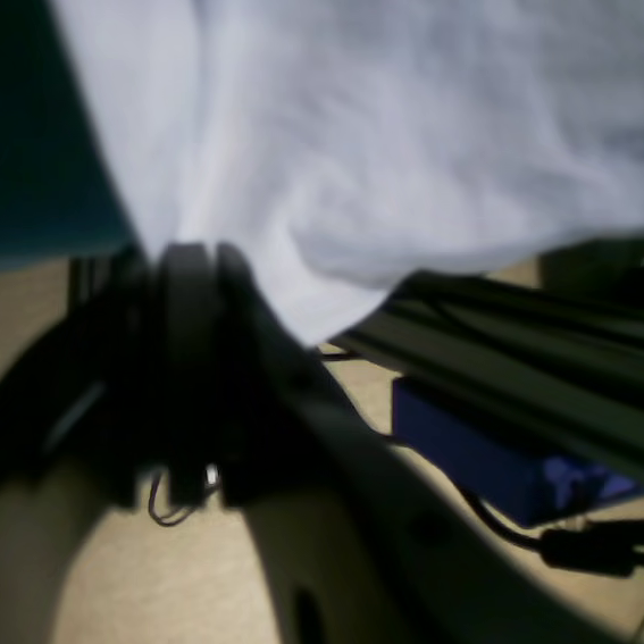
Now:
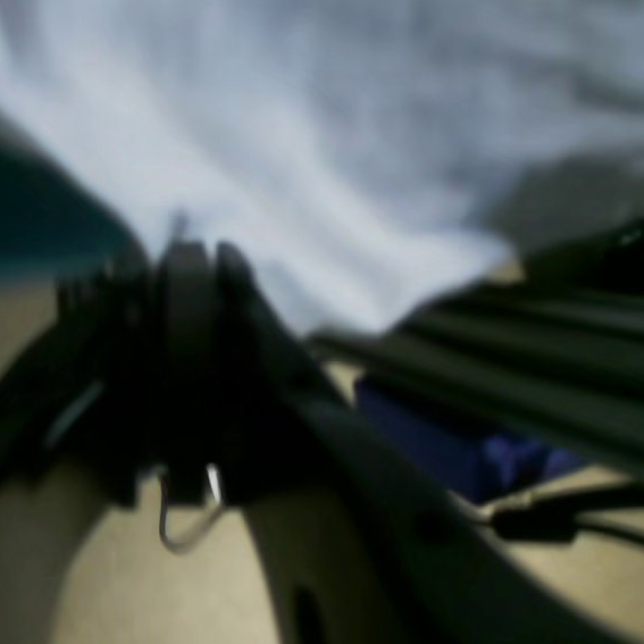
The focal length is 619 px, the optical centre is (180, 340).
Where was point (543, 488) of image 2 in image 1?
[598, 514]
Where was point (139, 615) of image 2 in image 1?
[119, 588]
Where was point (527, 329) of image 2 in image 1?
[609, 348]
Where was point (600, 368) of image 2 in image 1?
out of view
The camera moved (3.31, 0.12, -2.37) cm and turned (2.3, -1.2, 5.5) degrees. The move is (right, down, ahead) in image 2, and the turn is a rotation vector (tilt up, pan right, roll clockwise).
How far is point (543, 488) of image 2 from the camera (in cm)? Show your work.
Match in image 1: (598, 514)
Lens distortion: small
Without the rotation = (598, 514) rotated by (-2.3, 1.2, -5.5) degrees = (638, 501)
Disparity in x = 638 - 543 = 95 px
Pixels from centre = 638 - 180 = 458 px
Depth = (focal length * move right - pixels from centre * move ahead) / disparity = (619 * 3.31 - 458 * (-2.37)) / 95 = (2048.89 - (-1085.46)) / 95 = 3134.35 / 95 = 33.0 cm
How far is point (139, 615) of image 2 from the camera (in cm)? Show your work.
Match in image 1: (119, 588)
Lens distortion: small
Without the rotation = (119, 588) rotated by (-2.3, 1.2, -5.5) degrees = (157, 621)
Disparity in x = 157 - 139 = 18 px
Pixels from centre = 157 - 180 = -23 px
Depth = (focal length * move right - pixels from centre * move ahead) / disparity = (619 * 3.31 - (-23) * (-2.37)) / 18 = (2048.89 - 54.51) / 18 = 1994.38 / 18 = 110.8 cm
